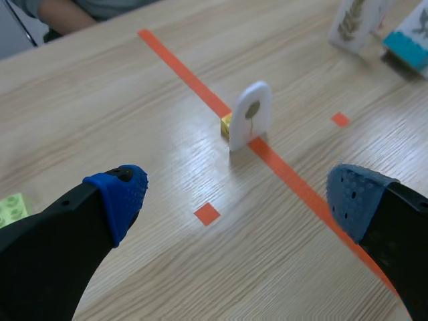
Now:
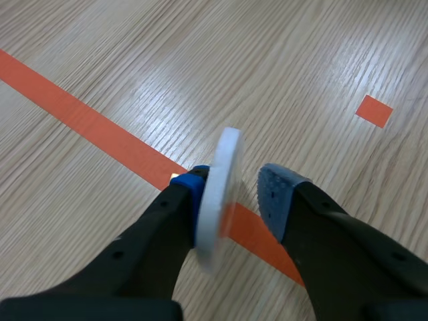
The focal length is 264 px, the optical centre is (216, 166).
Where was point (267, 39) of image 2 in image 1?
[298, 74]
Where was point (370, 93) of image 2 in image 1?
[342, 112]
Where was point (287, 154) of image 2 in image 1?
[289, 124]
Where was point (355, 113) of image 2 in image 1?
[330, 117]
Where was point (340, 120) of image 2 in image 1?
[321, 118]
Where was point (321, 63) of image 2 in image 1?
[322, 92]
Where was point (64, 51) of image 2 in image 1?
[194, 53]
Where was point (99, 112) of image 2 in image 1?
[205, 83]
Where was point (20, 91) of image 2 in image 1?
[169, 65]
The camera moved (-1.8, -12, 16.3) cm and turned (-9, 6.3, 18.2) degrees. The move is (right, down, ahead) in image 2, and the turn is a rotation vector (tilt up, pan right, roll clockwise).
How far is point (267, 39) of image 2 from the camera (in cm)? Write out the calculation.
Same point in image 1: (298, 74)
Lens distortion: small
Corrected for the turn = (298, 74) rotated by (9, -6.3, -18.2) degrees = (232, 9)
Parallax in x = 232 - 267 = -35 px
Pixels from centre = 232 - 216 = 16 px
Depth = (focal length * move right - pixels from centre * move ahead) / parallax = (264 * (-1.8) - 16 * 16.3) / (-35) = (-475.2 - 260.8) / (-35) = -736 / (-35) = 21.0 cm
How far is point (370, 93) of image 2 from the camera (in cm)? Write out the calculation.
Same point in image 1: (342, 112)
Lens distortion: small
Corrected for the turn = (342, 112) rotated by (9, -6.3, -18.2) degrees = (285, 37)
Parallax in x = 285 - 370 = -85 px
Pixels from centre = 285 - 216 = 69 px
Depth = (focal length * move right - pixels from centre * move ahead) / parallax = (264 * (-1.8) - 69 * 16.3) / (-85) = (-475.2 - 1124.7) / (-85) = -1599.9 / (-85) = 18.8 cm
